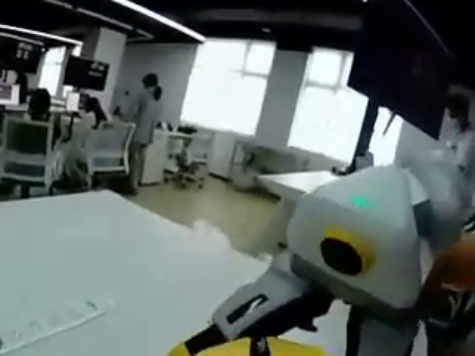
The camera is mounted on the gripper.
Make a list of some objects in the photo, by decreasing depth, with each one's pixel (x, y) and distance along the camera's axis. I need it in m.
1. office chair: [192, 158], 4.761 m
2. office chair: [106, 146], 2.838 m
3. white desk: [292, 186], 2.286 m

